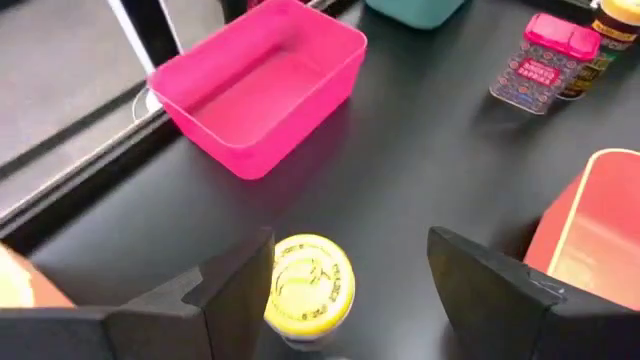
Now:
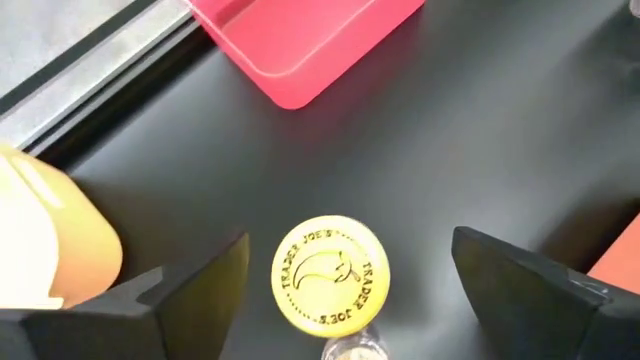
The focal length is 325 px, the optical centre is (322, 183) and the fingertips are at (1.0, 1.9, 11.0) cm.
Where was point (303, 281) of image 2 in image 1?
[284, 288]
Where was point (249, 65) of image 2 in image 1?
[217, 140]
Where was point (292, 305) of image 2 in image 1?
[277, 310]
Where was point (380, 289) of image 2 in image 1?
[348, 286]
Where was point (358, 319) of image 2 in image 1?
[333, 312]
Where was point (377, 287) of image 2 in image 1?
[345, 284]
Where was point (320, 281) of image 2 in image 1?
[298, 285]
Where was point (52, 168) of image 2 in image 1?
[17, 254]
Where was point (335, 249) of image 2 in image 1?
[308, 258]
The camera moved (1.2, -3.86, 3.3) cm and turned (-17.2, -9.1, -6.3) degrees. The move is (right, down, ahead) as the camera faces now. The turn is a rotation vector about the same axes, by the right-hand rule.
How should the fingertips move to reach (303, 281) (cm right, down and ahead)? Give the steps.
In image 1: (284, 288)
Lens distortion: small
Corrected for the turn = (284, 288) rotated by (17.2, 9.1, 6.3) degrees = (331, 185)
Disparity in y = 185 − 281 = -96 px
Pixels from centre = 185 − 183 = 2 px
Depth = (focal length × move down − pixels from centre × move ahead) ÷ disparity = (325 × (-3.86) − 2 × 3.3) ÷ (-96) = (-1254.5 − 6.6) ÷ (-96) = -1261.1 ÷ (-96) = 13.1 cm
Right of the camera = (x − centre x) × depth ÷ focal length = (303 − 322) × 13.1 ÷ 325 = -0.8 cm
Down from the camera = (y − centre y) × depth ÷ focal length = (281 − 183) × 13.1 ÷ 325 = 4.0 cm
Offset = (right, down, depth) − fingertips = (-0.8, 4.0, 13.1) − (1.0, 1.9, 11.0) = (-1.8, 2.1, 2.1) cm
Between the fingers? no
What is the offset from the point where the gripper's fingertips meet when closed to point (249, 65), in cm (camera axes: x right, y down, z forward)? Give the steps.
In image 1: (217, 140)
Lens distortion: small
Corrected for the turn = (217, 140) rotated by (17.2, 9.1, 6.3) degrees = (276, 28)
Disparity in y = 28 − 65 = -37 px
Pixels from centre = 28 − 183 = -155 px
Depth = (focal length × move down − pixels from centre × move ahead) ÷ disparity = (325 × (-3.86) − (-155) × 3.3) ÷ (-37) = (-1254.5 − (-511.5)) ÷ (-37) = -743 ÷ (-37) = 20.1 cm
Right of the camera = (x − centre x) × depth ÷ focal length = (249 − 322) × 20.1 ÷ 325 = -4.5 cm
Down from the camera = (y − centre y) × depth ÷ focal length = (65 − 183) × 20.1 ÷ 325 = -7.3 cm
Offset = (right, down, depth) − fingertips = (-4.5, -7.3, 20.1) − (1.0, 1.9, 11.0) = (-5.5, -9.2, 9.1) cm
Between the fingers? no
